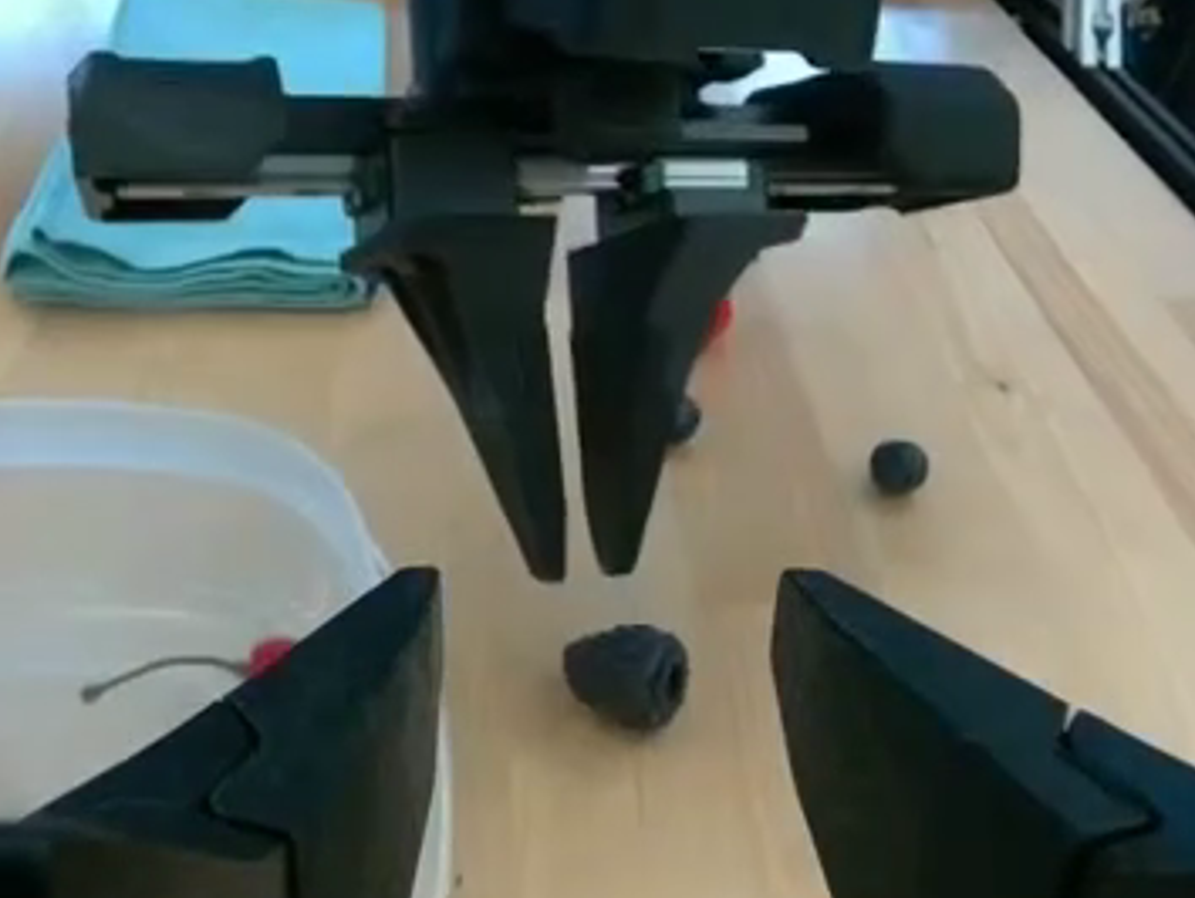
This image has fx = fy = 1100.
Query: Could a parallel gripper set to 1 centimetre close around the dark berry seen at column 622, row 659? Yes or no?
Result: No
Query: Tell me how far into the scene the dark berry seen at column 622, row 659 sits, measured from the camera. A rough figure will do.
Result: 23 centimetres, roughly.
